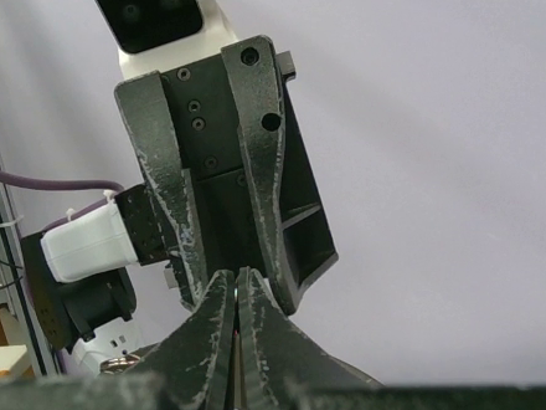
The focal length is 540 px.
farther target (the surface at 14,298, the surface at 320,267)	surface at 14,298
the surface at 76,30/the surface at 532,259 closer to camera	surface at 76,30
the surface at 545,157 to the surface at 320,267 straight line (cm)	66.2
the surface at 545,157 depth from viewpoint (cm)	77.9
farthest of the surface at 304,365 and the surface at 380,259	surface at 380,259
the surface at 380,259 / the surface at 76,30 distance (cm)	53.1
